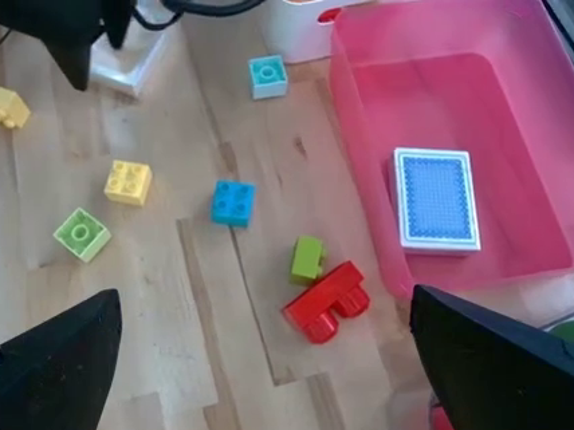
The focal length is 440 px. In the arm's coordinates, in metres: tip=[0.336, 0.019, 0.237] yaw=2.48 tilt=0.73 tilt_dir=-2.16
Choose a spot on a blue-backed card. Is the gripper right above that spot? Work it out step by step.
Blue-backed card: at (436, 198)
Where the gripper would land: (268, 374)
Gap right in the picture ≈ 0.144 m
Gap up in the picture ≈ 0.139 m
Picture right, in the arm's axes = (cos(yaw), sin(yaw)) = (cos(2.48), sin(2.48)) = (-0.789, 0.614)
Picture up, in the arm's axes = (-sin(yaw), cos(yaw)) = (-0.614, -0.789)
Move = gap right * picture right + gap up * picture up = 0.144 * (-0.789, 0.614) + 0.139 * (-0.614, -0.789) = (-0.199, -0.021) m
New position = tip + move = (0.336, 0.019) + (-0.199, -0.021) = (0.137, -0.002) m
Distance to move = sqrt((-0.199)^2 + (-0.021)^2) = 0.200 m
Lined up (within 0.02 m)? 0.200 >= 0.02, so no
